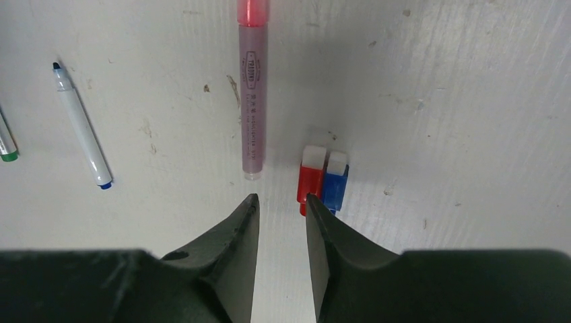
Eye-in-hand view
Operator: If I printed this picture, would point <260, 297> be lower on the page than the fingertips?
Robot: Yes.
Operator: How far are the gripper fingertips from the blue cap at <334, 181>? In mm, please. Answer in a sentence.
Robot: The distance from the fingertips to the blue cap at <334, 181> is 27 millimeters.
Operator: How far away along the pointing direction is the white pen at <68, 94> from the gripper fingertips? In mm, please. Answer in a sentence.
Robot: Ignoring sideways offset, the white pen at <68, 94> is ahead of the fingertips along the gripper's pointing direction by 61 millimeters.
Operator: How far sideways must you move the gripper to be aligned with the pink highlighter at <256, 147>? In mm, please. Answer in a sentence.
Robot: The horizontal offset in the image from the tool tip to the pink highlighter at <256, 147> is 15 millimeters left.
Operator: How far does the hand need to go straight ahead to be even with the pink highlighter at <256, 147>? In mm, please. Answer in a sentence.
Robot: The approach-axis offset between the TCP and the pink highlighter at <256, 147> is 27 millimeters.
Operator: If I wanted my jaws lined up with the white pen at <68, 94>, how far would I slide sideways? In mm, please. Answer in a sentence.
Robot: The sideways correction needed to align the end effector with the white pen at <68, 94> is 130 millimeters left.
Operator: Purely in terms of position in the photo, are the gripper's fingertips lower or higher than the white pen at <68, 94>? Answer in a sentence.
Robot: The gripper's fingertips are lower in the photo.
